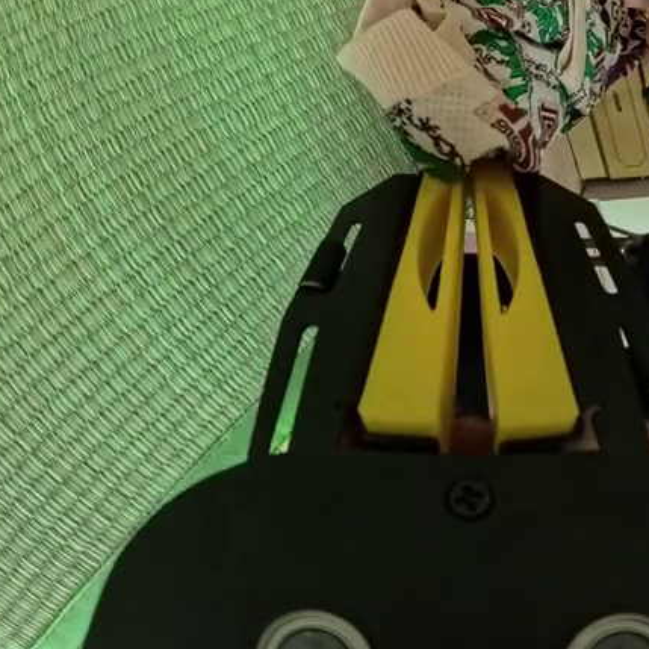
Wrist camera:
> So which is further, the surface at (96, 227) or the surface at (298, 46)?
the surface at (298, 46)
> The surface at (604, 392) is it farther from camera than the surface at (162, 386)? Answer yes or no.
no
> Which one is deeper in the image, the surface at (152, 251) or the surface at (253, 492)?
the surface at (152, 251)
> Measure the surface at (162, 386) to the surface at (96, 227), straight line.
7.3 cm
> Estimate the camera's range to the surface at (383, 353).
7.9 cm
